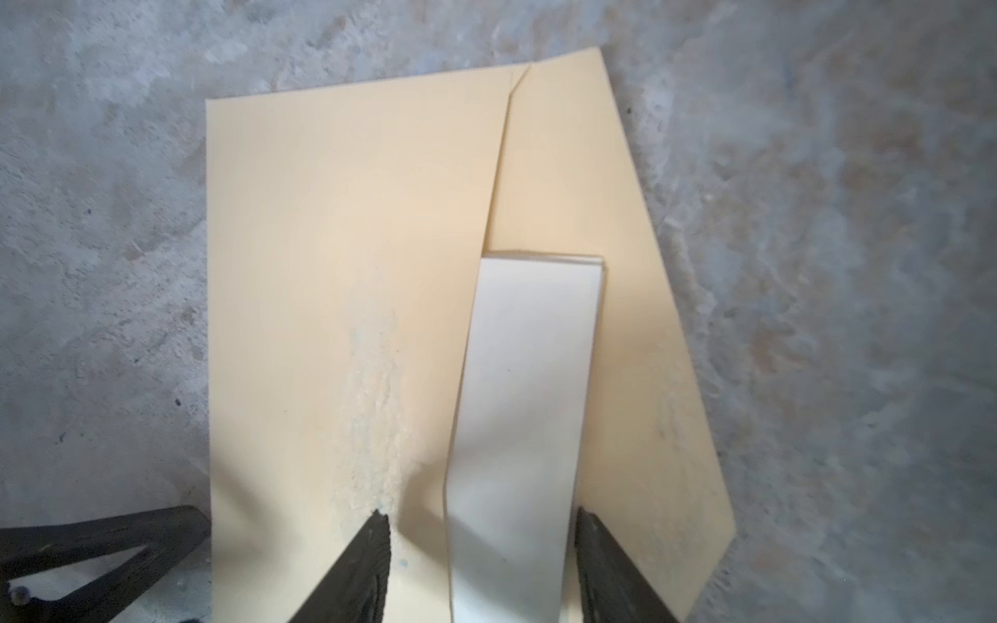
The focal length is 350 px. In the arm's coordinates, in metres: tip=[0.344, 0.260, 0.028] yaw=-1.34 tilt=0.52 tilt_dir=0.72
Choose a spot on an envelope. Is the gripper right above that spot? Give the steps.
Envelope: pixel (372, 183)
Spot straight below the gripper: (480, 527)
Error right in the image ≈ -0.034 m
Error up in the image ≈ 0.094 m
Image right, in the arm's axes = (cos(yaw), sin(yaw)) = (cos(-1.34), sin(-1.34)) = (0.229, -0.973)
Image up, in the arm's axes = (-sin(yaw), cos(yaw)) = (0.973, 0.229)
Move = error right × image right + error up × image up = -0.034 × (0.229, -0.973) + 0.094 × (0.973, 0.229) = (0.084, 0.055) m
Goal = tip + move = (0.344, 0.260) + (0.084, 0.055) = (0.428, 0.315) m
Length of the move = √(0.084² + 0.055²) = 0.100 m
Lined up (within 0.02 m)? 0.100 ≥ 0.02, so no
